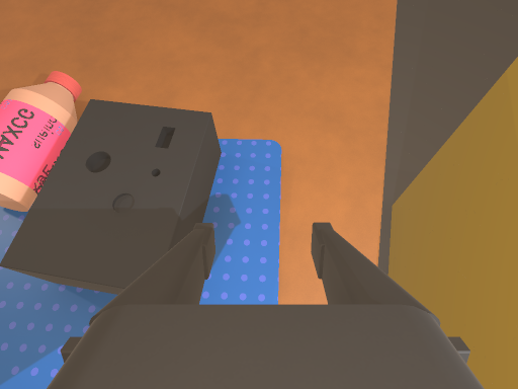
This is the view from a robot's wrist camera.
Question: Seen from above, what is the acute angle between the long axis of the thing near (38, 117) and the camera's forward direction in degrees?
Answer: 17

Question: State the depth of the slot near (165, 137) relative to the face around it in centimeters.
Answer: 1

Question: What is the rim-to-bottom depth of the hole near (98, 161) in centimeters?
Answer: 1

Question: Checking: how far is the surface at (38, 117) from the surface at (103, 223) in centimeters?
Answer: 13

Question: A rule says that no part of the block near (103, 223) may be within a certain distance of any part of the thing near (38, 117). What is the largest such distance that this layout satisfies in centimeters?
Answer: 3

